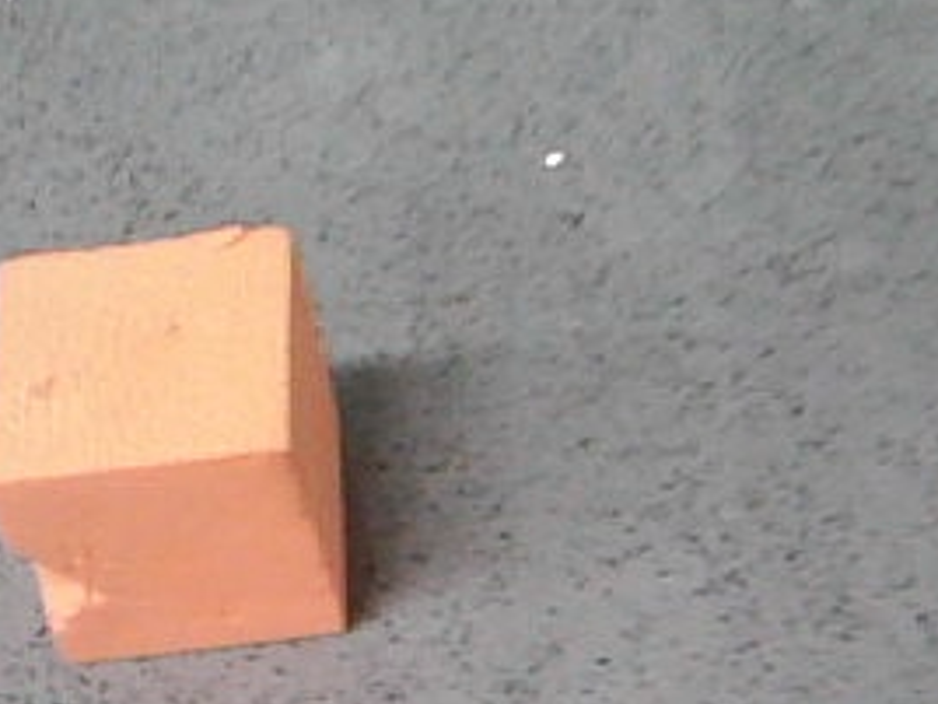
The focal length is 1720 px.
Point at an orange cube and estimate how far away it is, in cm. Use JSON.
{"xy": [162, 443], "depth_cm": 31.4}
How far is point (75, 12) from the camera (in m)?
0.50
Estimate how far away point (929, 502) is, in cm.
36.5
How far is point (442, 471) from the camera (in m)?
0.39
